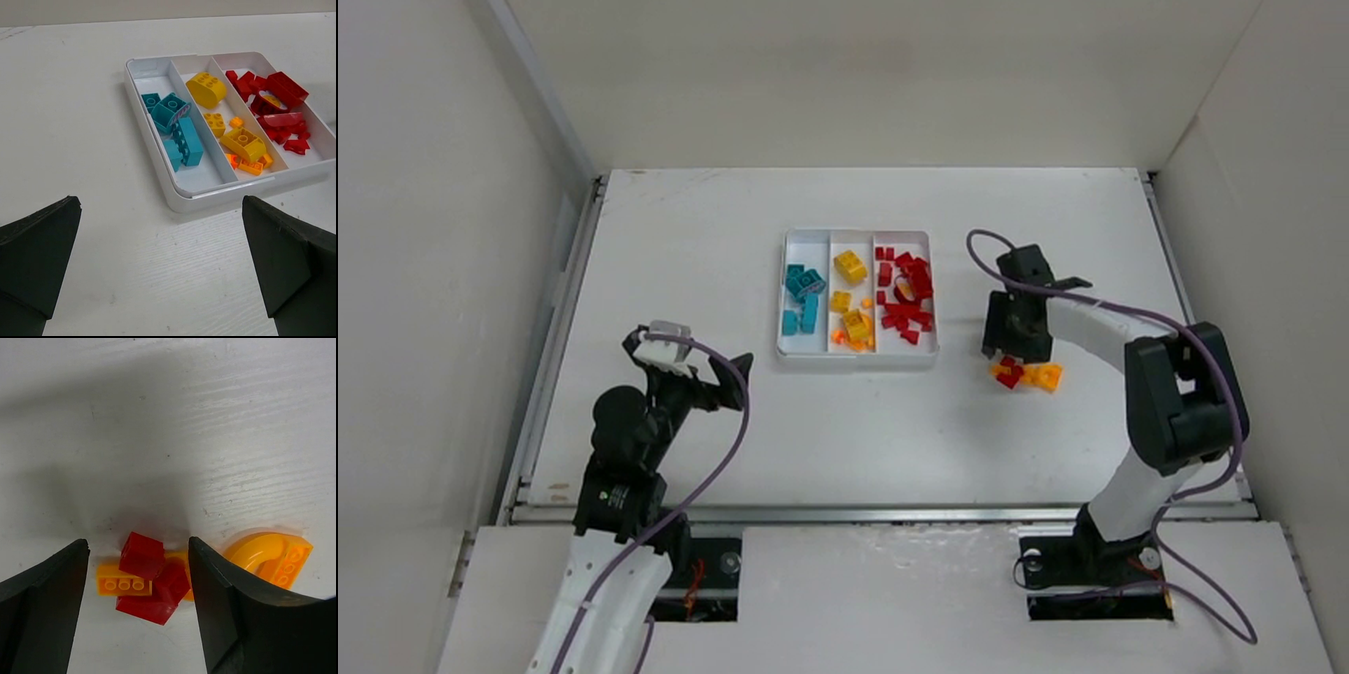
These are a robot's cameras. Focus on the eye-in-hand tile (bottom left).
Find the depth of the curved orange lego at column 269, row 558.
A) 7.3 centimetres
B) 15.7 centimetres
B) 15.7 centimetres
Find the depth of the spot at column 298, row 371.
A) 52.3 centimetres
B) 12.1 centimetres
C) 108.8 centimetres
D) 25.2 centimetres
B) 12.1 centimetres
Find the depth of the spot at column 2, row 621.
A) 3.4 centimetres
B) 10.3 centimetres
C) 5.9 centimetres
C) 5.9 centimetres
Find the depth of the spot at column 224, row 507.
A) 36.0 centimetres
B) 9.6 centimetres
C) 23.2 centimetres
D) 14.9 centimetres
D) 14.9 centimetres
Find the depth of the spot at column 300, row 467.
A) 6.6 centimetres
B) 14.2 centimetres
B) 14.2 centimetres
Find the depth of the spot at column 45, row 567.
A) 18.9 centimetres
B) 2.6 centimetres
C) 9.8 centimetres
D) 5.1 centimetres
C) 9.8 centimetres
